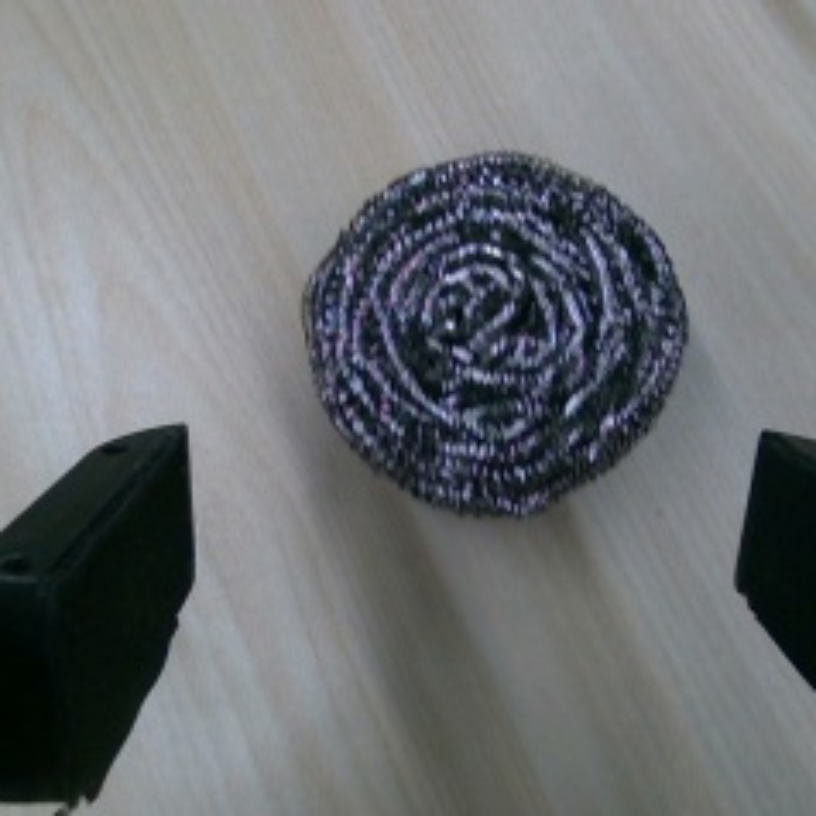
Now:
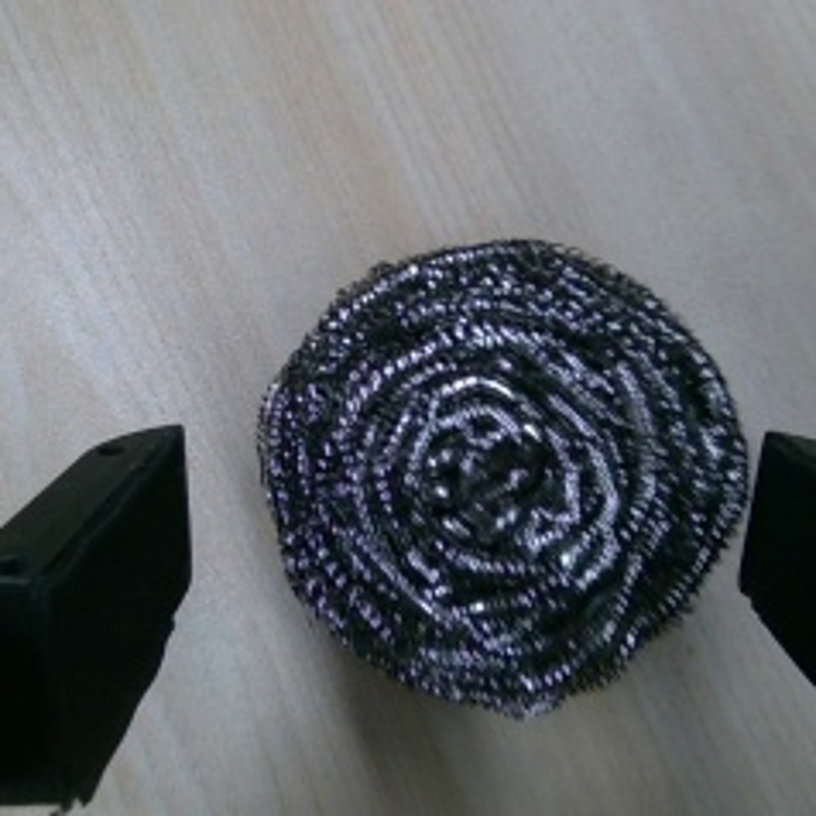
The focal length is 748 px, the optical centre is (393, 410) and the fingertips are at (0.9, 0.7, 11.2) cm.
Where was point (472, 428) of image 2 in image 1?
[471, 281]
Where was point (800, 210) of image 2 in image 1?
[729, 157]
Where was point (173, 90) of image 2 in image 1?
[221, 77]
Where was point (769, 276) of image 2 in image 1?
[707, 208]
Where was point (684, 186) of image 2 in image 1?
[635, 142]
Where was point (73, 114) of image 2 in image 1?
[140, 98]
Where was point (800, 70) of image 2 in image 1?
[723, 51]
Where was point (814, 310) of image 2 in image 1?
[744, 233]
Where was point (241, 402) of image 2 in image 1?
[279, 316]
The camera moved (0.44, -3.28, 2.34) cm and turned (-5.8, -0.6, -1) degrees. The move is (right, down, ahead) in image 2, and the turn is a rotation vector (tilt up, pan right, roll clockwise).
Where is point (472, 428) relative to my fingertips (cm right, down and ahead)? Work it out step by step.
Match in image 1: (471, 281)
Lens distortion: small
With the camera's turn undone = (471, 281) rotated by (5.8, 0.6, 1) degrees = (484, 203)
Shift in y = 203 - 428 = -225 px
Pixels from centre = 203 - 410 = -207 px
Depth = (focal length * move down - pixels from centre * move ahead) / shift = (748 * (-3.28) - (-207) * 2.34) / (-225) = (-2453.44 - (-484.38)) / (-225) = -1969.06 / (-225) = 8.8 cm
Right of the camera = (x - centre x) * depth / focal length = (472 - 393) * 8.8 / 748 = 0.9 cm
Down from the camera = (y - centre y) * depth / focal length = (428 - 410) * 8.8 / 748 = 0.2 cm
From the fingertips = (right, down, depth) - fingertips = (0.9, 0.2, 8.8) - (0.9, 0.7, 11.2) = (0.0, -0.5, -2.4) cm
Between the fingers? maybe
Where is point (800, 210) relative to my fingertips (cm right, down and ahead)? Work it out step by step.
Match in image 1: (729, 157)
Lens distortion: small
With the camera's turn undone = (729, 157) rotated by (5.8, 0.6, 1) degrees = (758, 74)
Shift in y = 74 - 210 = -136 px
Pixels from centre = 74 - 410 = -336 px
Depth = (focal length * move down - pixels from centre * move ahead) / shift = (748 * (-3.28) - (-336) * 2.34) / (-136) = (-2453.44 - (-786.24)) / (-136) = -1667.2 / (-136) = 12.3 cm
Right of the camera = (x - centre x) * depth / focal length = (800 - 393) * 12.3 / 748 = 6.7 cm
Down from the camera = (y - centre y) * depth / focal length = (210 - 410) * 12.3 / 748 = -3.3 cm
From the fingertips = (right, down, depth) - fingertips = (6.7, -3.3, 12.3) - (0.9, 0.7, 11.2) = (5.8, -4.0, 1.1) cm
Between the fingers? no
